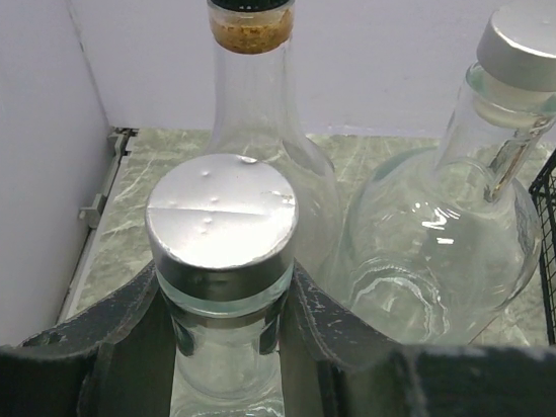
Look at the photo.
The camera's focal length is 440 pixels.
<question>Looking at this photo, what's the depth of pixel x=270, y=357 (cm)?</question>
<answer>13.3</answer>
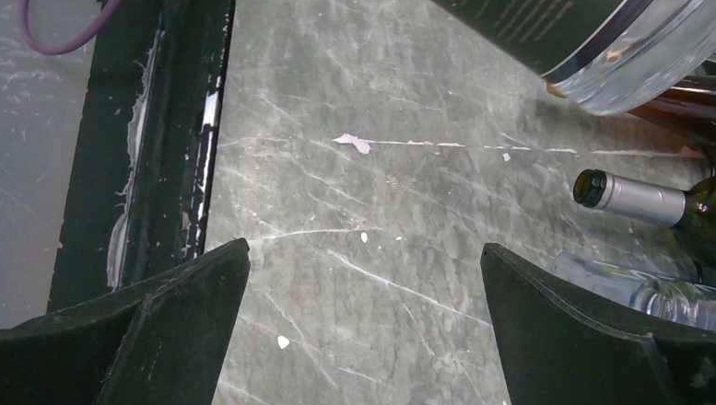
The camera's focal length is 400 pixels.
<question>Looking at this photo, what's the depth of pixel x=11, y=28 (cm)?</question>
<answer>38.3</answer>
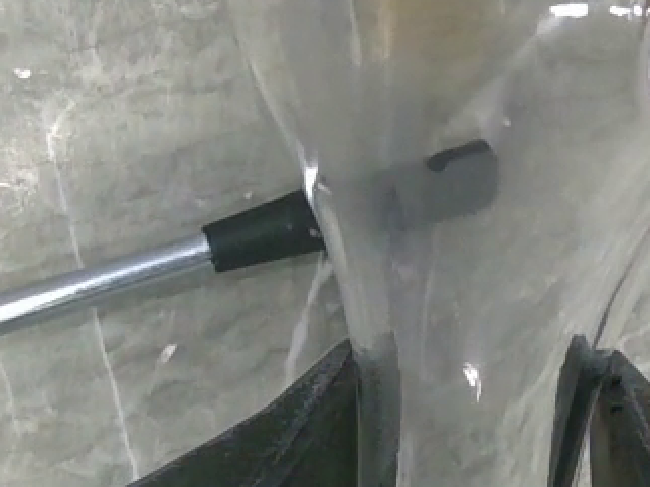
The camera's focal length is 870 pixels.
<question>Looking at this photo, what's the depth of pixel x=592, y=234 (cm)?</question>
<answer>10.5</answer>
